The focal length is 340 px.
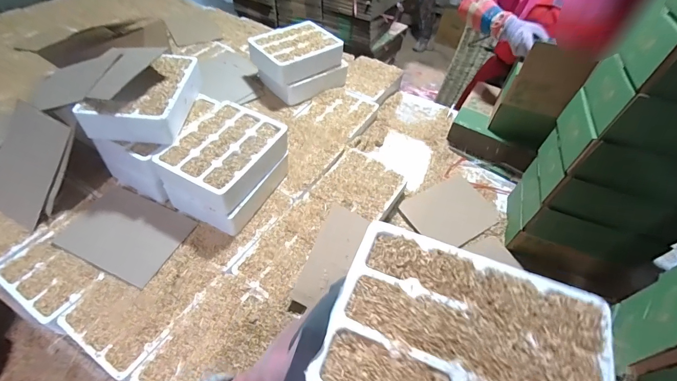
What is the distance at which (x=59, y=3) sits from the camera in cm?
140.4

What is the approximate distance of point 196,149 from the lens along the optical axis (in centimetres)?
70.6

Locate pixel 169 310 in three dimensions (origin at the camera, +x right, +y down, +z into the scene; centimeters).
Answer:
(-31.9, 22.5, 61.9)

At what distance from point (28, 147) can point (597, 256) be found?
127.1cm

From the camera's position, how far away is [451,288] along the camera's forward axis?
0.342 m

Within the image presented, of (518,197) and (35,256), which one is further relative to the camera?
(518,197)

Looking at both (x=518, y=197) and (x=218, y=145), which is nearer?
(x=218, y=145)

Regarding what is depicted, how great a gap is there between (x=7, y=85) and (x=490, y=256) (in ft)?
5.031

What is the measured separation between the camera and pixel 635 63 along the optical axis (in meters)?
0.581

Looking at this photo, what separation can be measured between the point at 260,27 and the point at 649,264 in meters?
1.421

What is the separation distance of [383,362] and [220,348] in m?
0.405

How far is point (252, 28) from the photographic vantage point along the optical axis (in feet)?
4.443

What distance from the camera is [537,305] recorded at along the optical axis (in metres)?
0.329

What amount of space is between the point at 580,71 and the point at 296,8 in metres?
1.392

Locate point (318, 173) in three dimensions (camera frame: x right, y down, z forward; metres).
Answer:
(-0.055, -0.043, 0.882)

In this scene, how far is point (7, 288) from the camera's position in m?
0.620

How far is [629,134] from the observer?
60.9 cm

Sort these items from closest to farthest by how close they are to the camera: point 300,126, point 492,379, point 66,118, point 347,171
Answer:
point 492,379, point 66,118, point 347,171, point 300,126

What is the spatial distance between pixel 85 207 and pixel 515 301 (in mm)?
846

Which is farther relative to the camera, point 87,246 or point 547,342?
point 87,246

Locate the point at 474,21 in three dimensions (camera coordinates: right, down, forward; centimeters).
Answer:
(40.5, -50.7, 105.7)

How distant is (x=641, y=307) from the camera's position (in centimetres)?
52.6

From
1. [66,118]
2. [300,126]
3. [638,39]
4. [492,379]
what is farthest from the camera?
[300,126]
